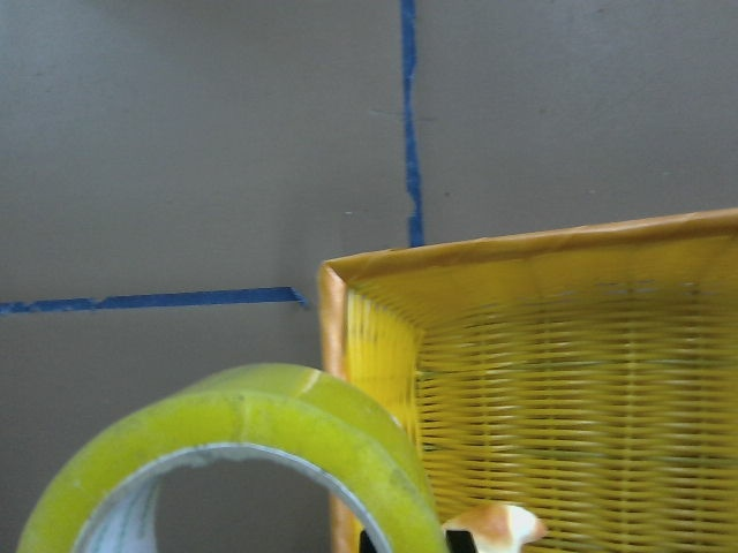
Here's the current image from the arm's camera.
depth of the spot at (462, 197) (centimetres)	33.0
the spot at (30, 311) depth (centimetres)	45.2
camera distance the spot at (374, 27) minus the spot at (559, 197) (centimetres)	4.9
the spot at (126, 275) range from camera (centimetres)	41.9
depth of the spot at (532, 323) (centimetres)	30.1
depth of the spot at (390, 326) (centimetres)	30.3
